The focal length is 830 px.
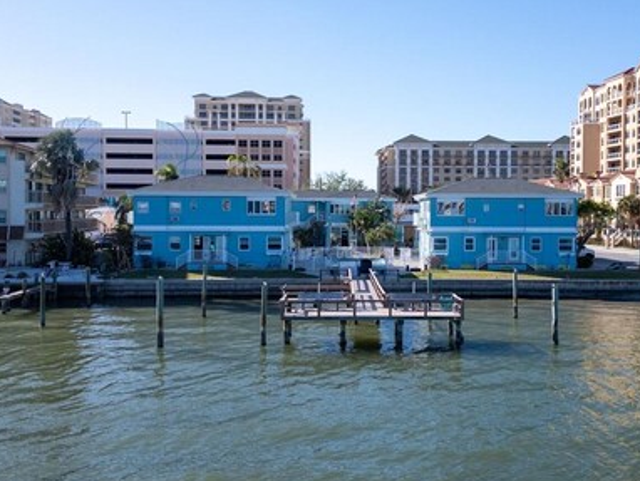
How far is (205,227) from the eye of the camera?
67.1m

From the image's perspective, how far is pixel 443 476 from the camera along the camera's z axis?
2179cm

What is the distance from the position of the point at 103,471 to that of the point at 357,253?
58361 mm

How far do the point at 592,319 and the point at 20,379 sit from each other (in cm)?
3187

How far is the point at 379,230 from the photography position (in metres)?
77.3

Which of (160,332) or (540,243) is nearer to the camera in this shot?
(160,332)

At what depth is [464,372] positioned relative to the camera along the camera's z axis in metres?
34.1

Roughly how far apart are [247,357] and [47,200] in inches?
1704

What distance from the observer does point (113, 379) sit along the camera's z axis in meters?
33.2

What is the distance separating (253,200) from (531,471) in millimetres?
47614

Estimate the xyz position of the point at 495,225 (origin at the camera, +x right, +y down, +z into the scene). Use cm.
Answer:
(1443, -123, 6784)

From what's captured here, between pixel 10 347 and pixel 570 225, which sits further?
pixel 570 225

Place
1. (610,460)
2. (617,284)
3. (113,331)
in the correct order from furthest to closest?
(617,284) > (113,331) > (610,460)

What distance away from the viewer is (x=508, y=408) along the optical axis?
28.4 m

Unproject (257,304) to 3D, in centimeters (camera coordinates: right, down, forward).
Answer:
(-414, 423, 5570)

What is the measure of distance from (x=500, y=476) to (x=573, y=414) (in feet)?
22.0

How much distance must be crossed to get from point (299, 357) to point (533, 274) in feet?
104

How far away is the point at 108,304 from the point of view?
56704 millimetres

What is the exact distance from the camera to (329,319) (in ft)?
127

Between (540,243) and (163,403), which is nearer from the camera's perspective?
(163,403)

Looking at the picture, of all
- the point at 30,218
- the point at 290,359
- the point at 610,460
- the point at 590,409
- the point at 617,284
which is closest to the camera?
the point at 610,460

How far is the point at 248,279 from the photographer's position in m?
60.1

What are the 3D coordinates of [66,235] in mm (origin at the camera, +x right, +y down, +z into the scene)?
(-20876, -424, 69926)
